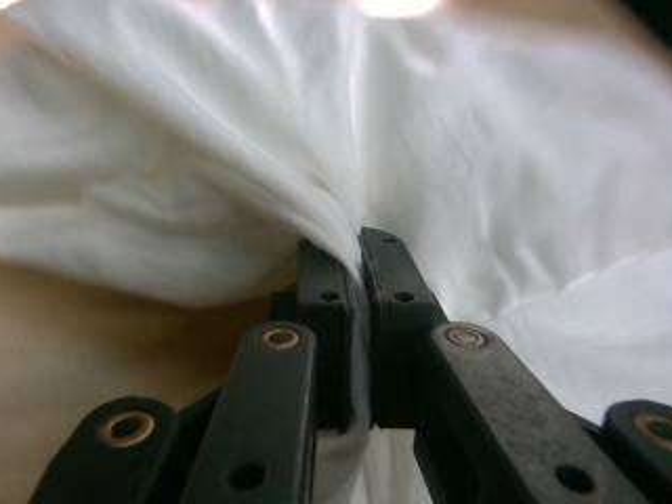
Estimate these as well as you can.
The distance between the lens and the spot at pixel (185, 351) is 130 millimetres.
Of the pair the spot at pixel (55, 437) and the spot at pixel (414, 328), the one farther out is the spot at pixel (55, 437).
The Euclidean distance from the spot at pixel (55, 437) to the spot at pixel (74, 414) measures 6 millimetres.
